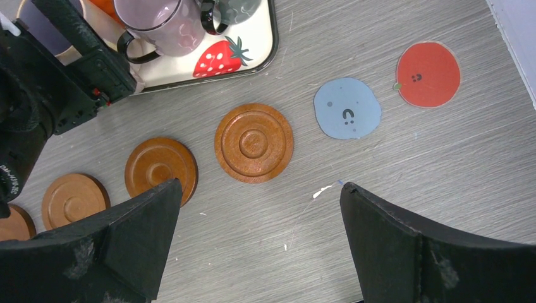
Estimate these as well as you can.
How far should I advance the hand so its fingertips are level with the brown coaster at (253, 140) (cm)? Format: JSON
Answer:
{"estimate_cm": 17.5}
How far should I advance the hand so its fingertips are level with the light-blue coaster at (347, 105) (cm)? Format: JSON
Answer:
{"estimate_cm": 20.3}
How far should I advance the hand so its fingertips are level with the strawberry-print tray at (233, 53) (cm)? Format: JSON
Answer:
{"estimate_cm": 27.8}
Relative to the gripper, how far over to the left or right is the strawberry-print tray at (233, 53) (cm)? Format: JSON Use signs: + is right.
Answer:
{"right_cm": -4.0}
Relative to the gripper, how far over to the left or right is the brown coaster at (253, 140) (cm)? Format: JSON Use signs: + is right.
Answer:
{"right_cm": -1.1}
